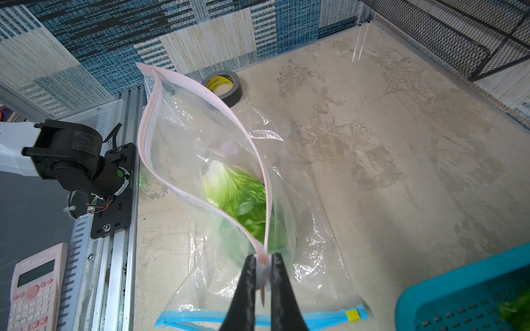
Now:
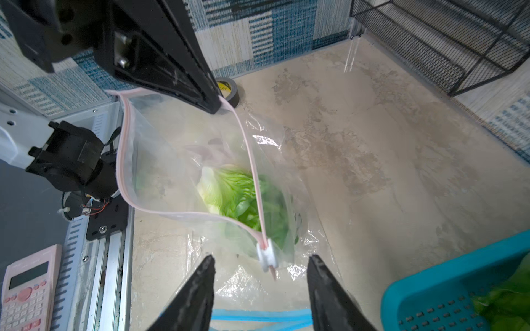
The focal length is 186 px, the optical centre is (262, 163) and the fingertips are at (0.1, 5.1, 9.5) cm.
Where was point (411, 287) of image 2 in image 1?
[431, 292]
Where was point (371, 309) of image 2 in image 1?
[382, 313]
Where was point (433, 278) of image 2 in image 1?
[456, 283]
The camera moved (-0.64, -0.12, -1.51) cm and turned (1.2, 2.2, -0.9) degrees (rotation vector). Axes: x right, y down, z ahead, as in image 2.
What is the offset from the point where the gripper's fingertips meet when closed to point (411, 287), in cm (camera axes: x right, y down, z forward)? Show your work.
Match in image 1: (431, 292)
Lens distortion: small
With the camera's turn undone = (431, 292) rotated by (-1.2, -2.2, 0.9) degrees = (419, 296)
Parallax in y = 296 - 287 = 9 px, too small to triangulate
Estimated depth ≈ 18.4 cm
Right of the camera ≈ 14.9 cm
Down from the camera ≈ 11.4 cm
Offset = (right, down, depth) - fingertips = (14.9, 11.4, 18.4) - (0.1, 5.1, 9.5) = (14.8, 6.3, 8.9) cm
Between the fingers? no
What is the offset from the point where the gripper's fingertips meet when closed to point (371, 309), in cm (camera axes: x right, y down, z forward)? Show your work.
Match in image 1: (382, 313)
Lens distortion: small
With the camera's turn undone = (382, 313) rotated by (-1.2, -2.2, 0.9) degrees = (372, 318)
Parallax in y = 318 - 309 = 9 px, too small to triangulate
Estimated depth ≈ 25.9 cm
Right of the camera ≈ 15.2 cm
Down from the camera ≈ 19.0 cm
Offset = (right, down, depth) - fingertips = (15.2, 19.0, 25.9) - (0.1, 5.1, 9.5) = (15.1, 13.9, 16.4) cm
Between the fingers? no
